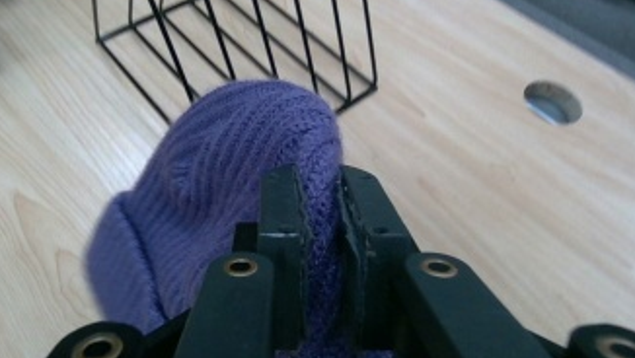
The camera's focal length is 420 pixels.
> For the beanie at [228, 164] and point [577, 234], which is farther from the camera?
point [577, 234]
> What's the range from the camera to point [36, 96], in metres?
approximately 0.317 m
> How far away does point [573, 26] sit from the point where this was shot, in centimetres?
approximately 141.1 cm
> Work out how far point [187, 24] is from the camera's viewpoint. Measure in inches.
approximately 14.9 in
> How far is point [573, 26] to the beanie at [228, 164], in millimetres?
approximately 1601 mm
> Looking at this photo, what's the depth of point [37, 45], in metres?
approximately 0.344 m
